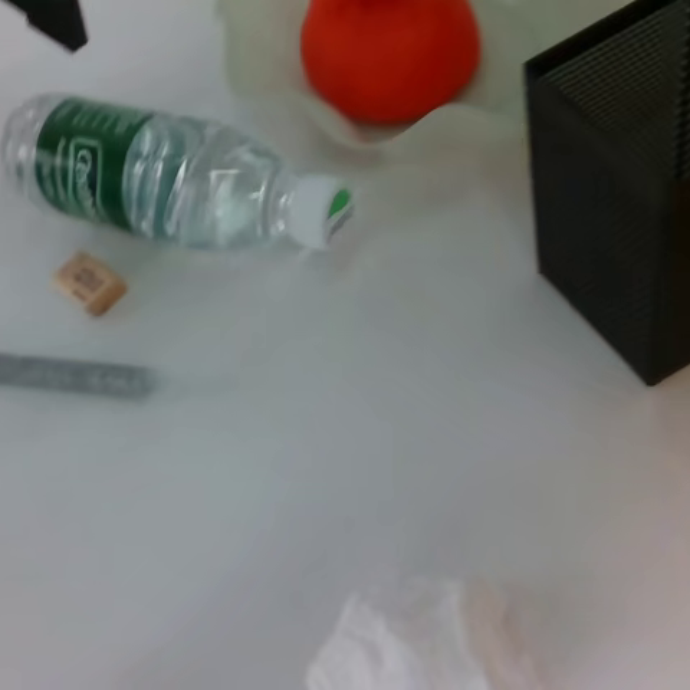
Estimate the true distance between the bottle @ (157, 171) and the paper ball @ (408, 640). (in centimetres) It comes to 22.1 centimeters.
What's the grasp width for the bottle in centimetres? About 5.6 centimeters.
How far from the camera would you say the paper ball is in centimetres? The depth is 30.0 centimeters.
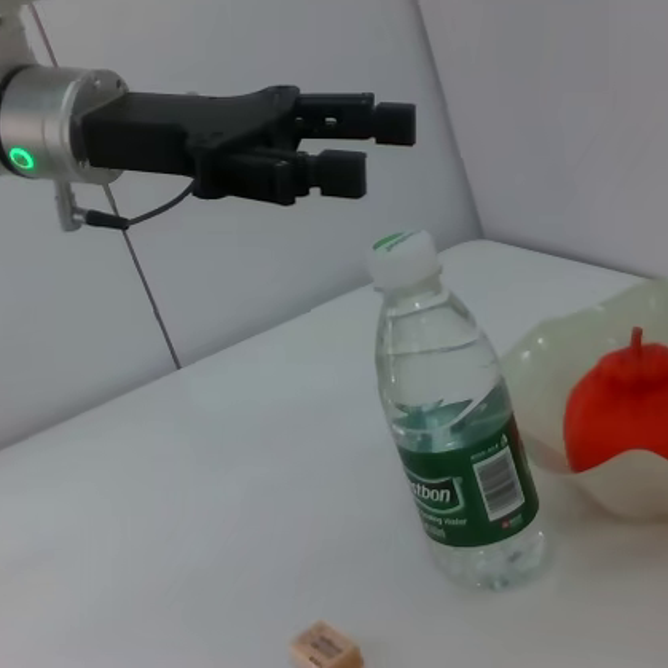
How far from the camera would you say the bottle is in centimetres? The depth is 44.9 centimeters.
